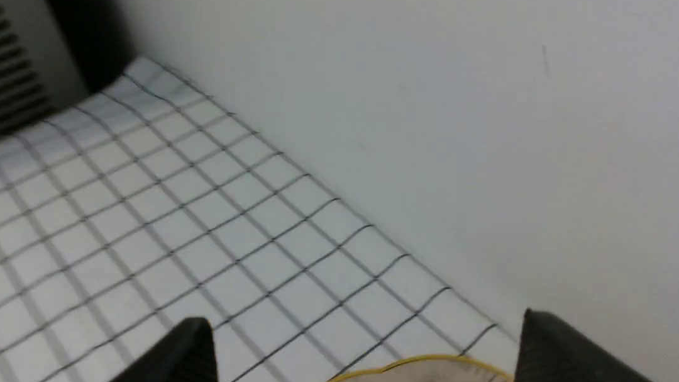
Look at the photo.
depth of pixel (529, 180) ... 36.8 cm
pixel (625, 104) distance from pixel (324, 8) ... 23.0 cm
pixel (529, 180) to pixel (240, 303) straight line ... 24.6 cm
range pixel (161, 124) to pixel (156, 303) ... 24.3 cm
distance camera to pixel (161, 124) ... 63.8 cm
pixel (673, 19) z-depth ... 24.9 cm
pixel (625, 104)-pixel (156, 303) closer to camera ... pixel (625, 104)
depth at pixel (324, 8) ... 43.2 cm
